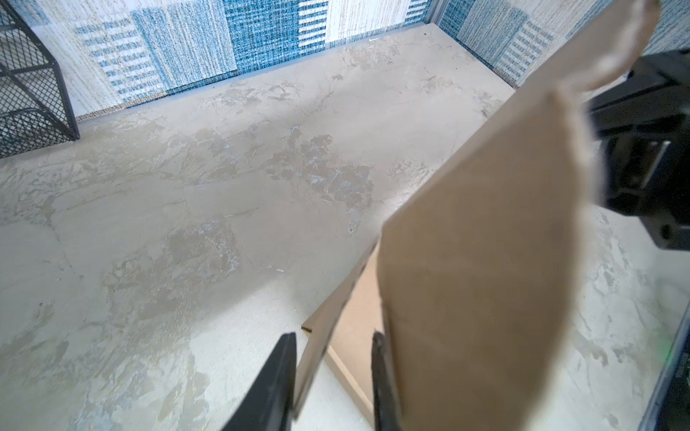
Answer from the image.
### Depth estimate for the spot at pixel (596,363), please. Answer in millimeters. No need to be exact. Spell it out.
three hundred ten millimetres

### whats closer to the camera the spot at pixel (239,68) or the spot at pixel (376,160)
the spot at pixel (376,160)

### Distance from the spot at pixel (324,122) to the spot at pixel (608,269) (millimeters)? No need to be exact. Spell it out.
five hundred six millimetres

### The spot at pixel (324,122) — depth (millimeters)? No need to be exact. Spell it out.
four hundred twenty-eight millimetres

